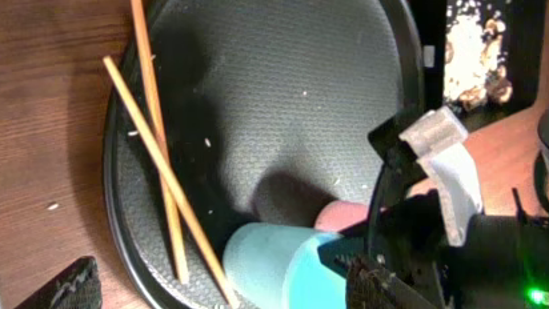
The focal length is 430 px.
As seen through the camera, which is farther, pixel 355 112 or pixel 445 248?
pixel 355 112

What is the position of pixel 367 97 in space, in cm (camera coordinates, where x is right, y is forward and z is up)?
(9.3, 45.1, 5.8)

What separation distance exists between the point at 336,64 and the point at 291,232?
16.7 cm

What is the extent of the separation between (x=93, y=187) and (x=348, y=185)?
26.4cm

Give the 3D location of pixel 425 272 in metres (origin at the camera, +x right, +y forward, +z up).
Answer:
(0.081, 0.248, -0.063)

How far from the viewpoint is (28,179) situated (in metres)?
0.247

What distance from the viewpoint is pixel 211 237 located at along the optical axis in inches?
13.71

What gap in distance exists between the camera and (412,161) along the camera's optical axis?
0.846ft

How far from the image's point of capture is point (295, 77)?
0.377 metres

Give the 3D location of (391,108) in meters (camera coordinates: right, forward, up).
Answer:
(0.124, 0.482, 0.050)

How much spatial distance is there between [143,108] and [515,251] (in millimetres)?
228

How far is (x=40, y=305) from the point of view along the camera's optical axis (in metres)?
0.068

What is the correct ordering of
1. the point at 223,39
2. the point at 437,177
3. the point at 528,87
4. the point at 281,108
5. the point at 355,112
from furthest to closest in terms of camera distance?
the point at 528,87, the point at 355,112, the point at 281,108, the point at 223,39, the point at 437,177

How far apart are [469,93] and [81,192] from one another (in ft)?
1.680

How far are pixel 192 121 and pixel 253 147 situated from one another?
6.5cm

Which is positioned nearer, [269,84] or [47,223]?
[47,223]

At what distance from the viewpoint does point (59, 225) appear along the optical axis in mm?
265

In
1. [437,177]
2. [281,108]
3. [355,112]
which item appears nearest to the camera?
[437,177]

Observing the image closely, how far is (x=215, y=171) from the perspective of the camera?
1.107 feet

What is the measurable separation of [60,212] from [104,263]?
0.050 metres

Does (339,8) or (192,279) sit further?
(339,8)

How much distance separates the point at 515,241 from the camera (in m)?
0.246

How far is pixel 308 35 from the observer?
378 millimetres
